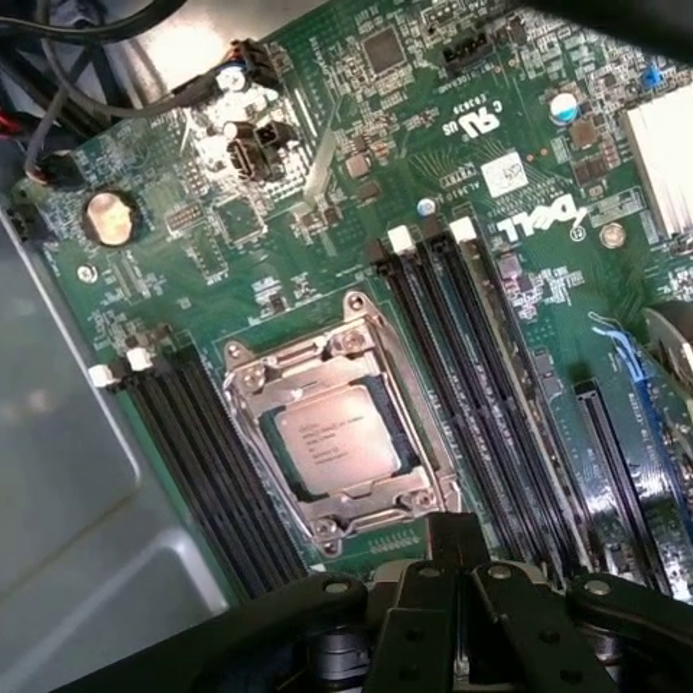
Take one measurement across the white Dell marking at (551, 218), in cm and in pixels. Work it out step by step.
True size ≈ 2.6 cm
Edge pixels: (507, 218), (583, 218)
Size in pixels = 583 - 507 = 76 px
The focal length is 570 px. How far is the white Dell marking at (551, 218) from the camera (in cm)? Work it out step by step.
Depth = focal length · true size / size in pixels = 570 · 2.6 / 76 = 19.5 cm
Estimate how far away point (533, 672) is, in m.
0.074
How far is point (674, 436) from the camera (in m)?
0.169
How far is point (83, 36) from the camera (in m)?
0.162
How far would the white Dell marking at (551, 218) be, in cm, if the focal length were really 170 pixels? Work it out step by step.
Depth = focal length · true size / size in pixels = 170 · 2.6 / 76 = 5.8 cm
